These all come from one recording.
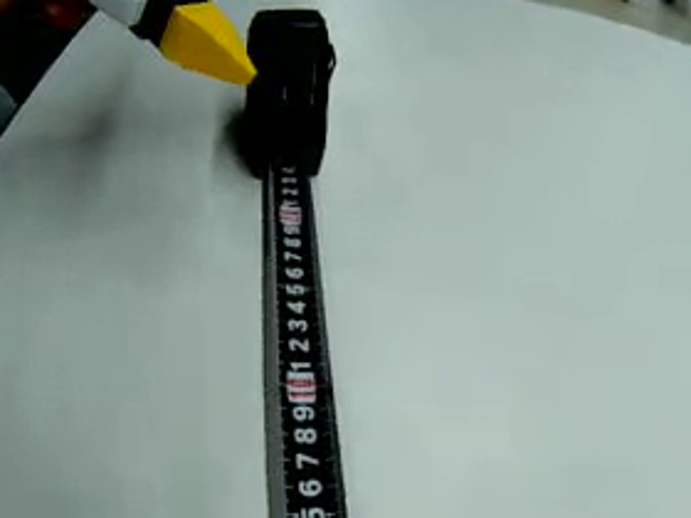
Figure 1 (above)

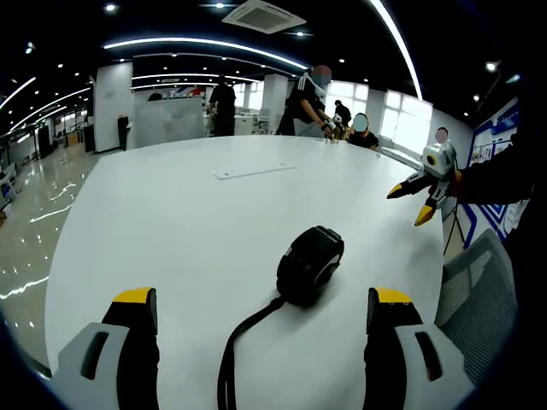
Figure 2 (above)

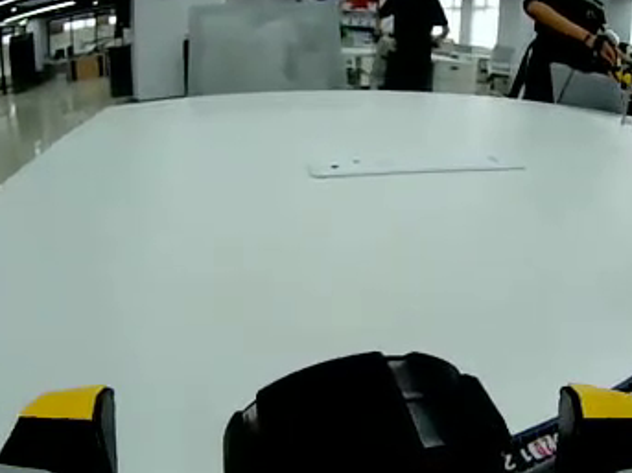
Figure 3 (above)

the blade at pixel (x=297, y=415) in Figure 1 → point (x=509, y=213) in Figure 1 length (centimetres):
17.5
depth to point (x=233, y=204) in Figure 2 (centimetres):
38.7
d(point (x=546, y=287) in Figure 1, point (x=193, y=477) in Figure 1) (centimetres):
18.8
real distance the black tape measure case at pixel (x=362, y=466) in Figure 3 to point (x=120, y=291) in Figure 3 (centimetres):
23.6
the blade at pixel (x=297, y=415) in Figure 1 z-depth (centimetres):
17.9
